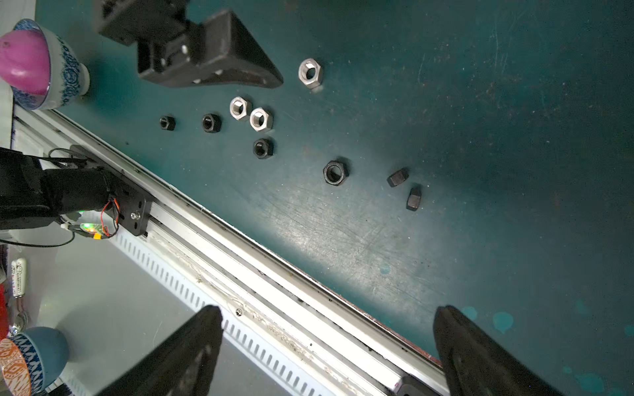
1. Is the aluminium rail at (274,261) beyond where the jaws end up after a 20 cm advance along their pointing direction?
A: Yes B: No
B
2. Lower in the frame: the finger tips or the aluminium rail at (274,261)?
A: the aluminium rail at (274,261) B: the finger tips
B
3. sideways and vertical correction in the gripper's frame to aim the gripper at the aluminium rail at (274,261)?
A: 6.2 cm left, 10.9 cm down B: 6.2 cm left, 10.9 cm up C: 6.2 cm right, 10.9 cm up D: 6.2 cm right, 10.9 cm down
A
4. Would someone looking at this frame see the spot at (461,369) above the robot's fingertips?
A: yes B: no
B
